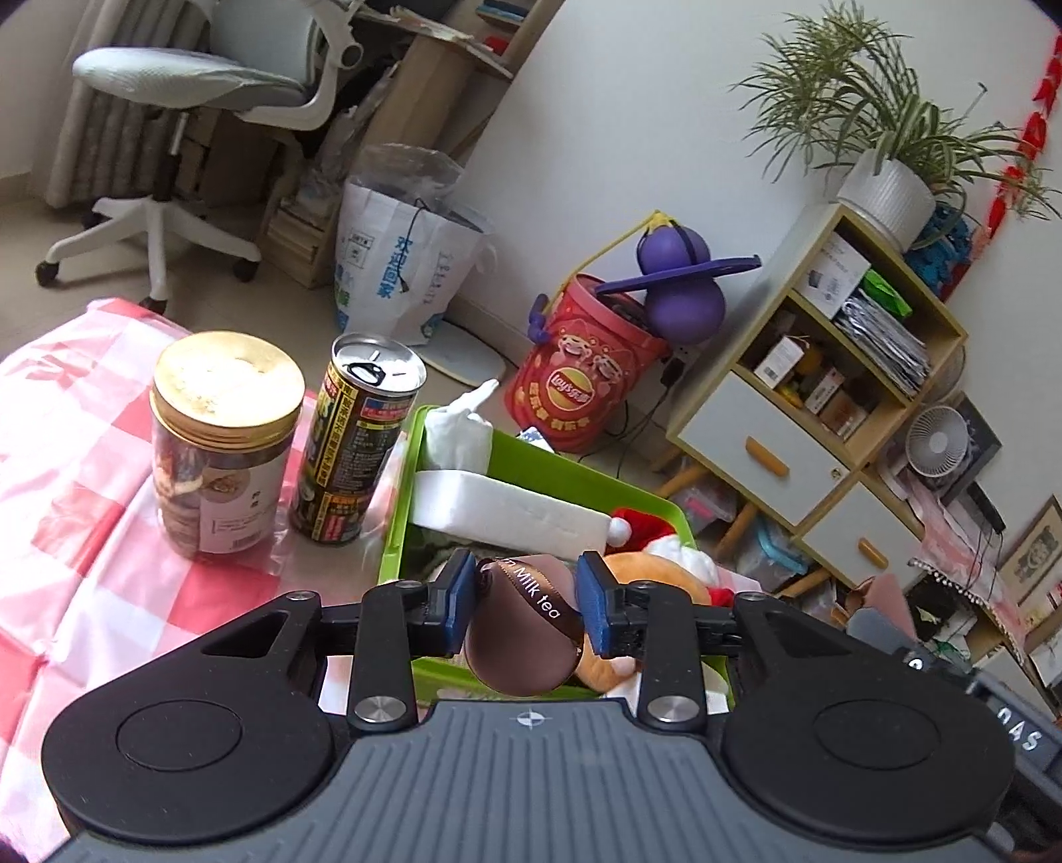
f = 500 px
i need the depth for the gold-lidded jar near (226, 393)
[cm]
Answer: 20.5cm
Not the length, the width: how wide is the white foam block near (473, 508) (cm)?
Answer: 3.1cm
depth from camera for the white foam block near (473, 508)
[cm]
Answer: 23.5cm
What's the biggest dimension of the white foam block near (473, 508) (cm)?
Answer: 10.9cm
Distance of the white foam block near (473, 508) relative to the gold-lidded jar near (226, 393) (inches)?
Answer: 5.2in
